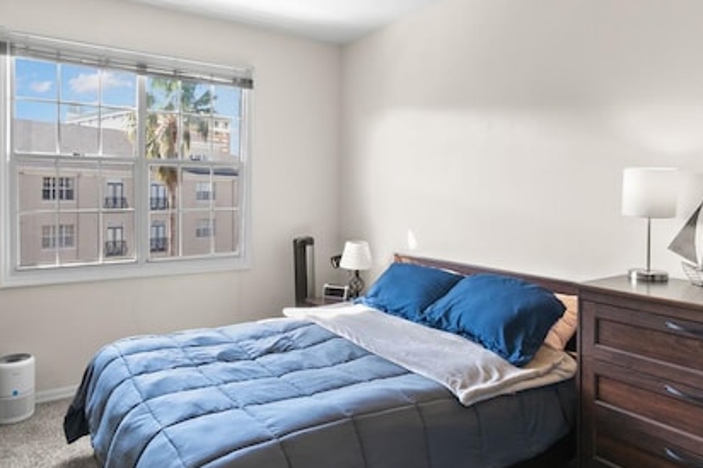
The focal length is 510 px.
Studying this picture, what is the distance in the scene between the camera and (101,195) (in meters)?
3.66

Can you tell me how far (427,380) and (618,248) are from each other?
4.18 ft

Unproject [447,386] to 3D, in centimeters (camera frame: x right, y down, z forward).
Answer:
(40, 64, 223)

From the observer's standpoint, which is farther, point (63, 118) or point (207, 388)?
point (63, 118)

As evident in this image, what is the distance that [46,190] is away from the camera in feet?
11.4

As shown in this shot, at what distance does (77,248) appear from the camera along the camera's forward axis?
3598mm

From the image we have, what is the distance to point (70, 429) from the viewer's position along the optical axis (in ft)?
8.86

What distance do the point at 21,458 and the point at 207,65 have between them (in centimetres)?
282

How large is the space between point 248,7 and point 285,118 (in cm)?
99

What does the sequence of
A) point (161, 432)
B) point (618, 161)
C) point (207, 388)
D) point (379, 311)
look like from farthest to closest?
1. point (379, 311)
2. point (618, 161)
3. point (207, 388)
4. point (161, 432)

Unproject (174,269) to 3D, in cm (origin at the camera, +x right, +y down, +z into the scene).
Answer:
(-137, 26, 395)

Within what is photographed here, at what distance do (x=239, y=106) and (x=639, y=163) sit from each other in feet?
9.67

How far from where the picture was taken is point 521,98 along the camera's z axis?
124 inches

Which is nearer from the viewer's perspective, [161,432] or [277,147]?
[161,432]

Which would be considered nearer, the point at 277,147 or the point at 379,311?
the point at 379,311

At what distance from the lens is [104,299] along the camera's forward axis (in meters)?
3.66

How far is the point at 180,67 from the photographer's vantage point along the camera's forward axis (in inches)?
150

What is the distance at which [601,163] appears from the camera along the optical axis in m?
2.78

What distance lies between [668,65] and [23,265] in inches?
156

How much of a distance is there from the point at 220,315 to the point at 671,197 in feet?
10.5

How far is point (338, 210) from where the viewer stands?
4757 mm

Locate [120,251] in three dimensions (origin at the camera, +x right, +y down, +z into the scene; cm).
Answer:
(-171, 12, 377)

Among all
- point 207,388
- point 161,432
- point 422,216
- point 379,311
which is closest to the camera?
point 161,432
